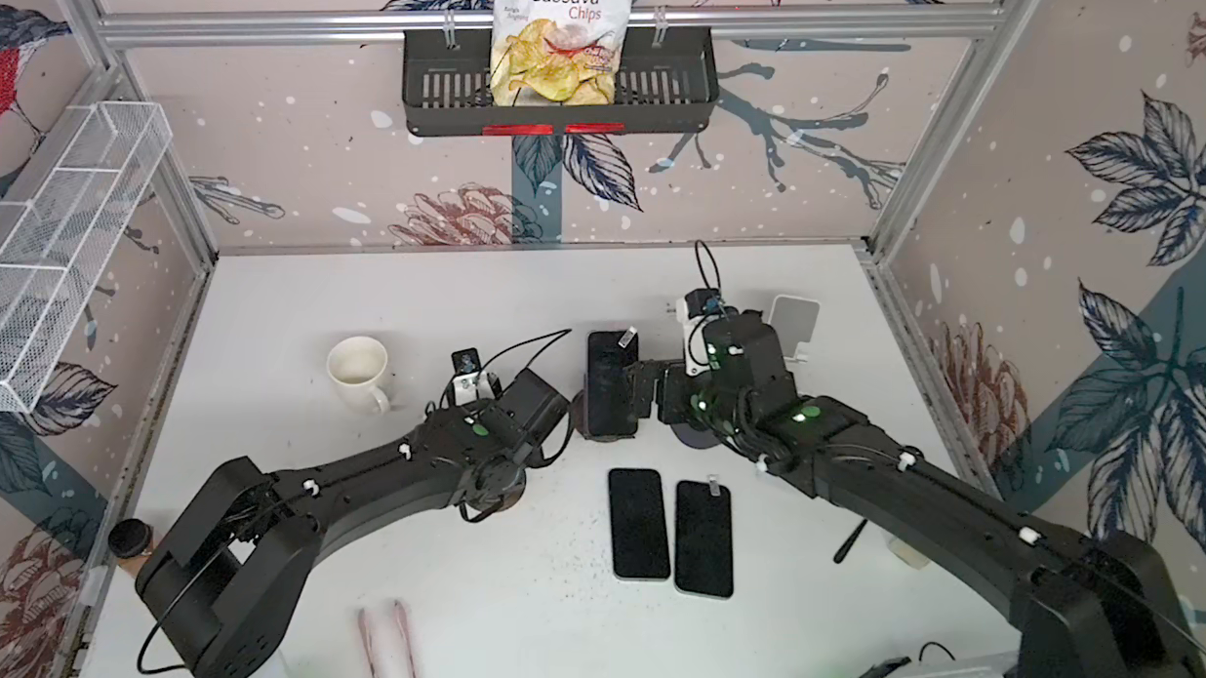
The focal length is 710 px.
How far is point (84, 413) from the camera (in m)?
0.943
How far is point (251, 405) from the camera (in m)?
1.035
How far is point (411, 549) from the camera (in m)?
0.887
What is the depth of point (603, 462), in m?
0.973
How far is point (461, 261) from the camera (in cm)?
126.3
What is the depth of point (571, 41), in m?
0.881
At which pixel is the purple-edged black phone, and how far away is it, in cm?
(606, 347), 94.4 cm
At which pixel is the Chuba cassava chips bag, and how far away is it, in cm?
(559, 36), 87.5 cm
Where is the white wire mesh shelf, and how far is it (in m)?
(99, 157), 0.916 m
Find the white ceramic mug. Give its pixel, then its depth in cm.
(355, 364), 100.4 cm
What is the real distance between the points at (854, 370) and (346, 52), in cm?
88.1
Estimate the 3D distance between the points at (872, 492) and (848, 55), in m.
0.711
